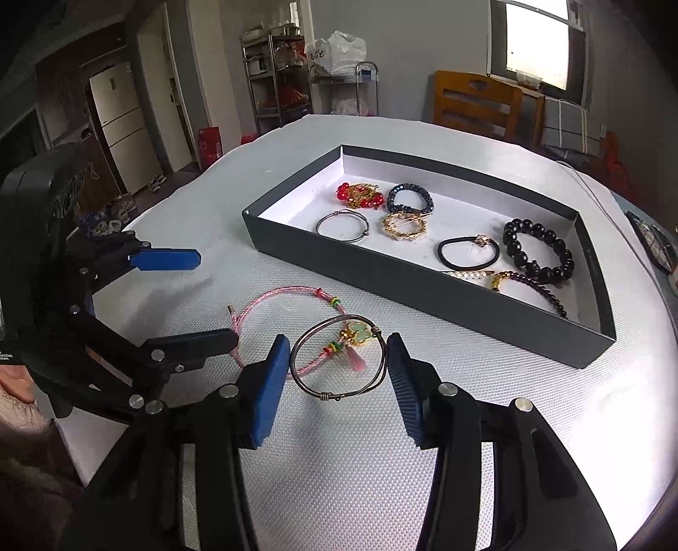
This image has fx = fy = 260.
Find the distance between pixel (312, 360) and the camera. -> 6.0 in.
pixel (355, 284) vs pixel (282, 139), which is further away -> Pixel (282, 139).
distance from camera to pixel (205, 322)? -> 7.0 in.
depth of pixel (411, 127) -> 18.9 in.
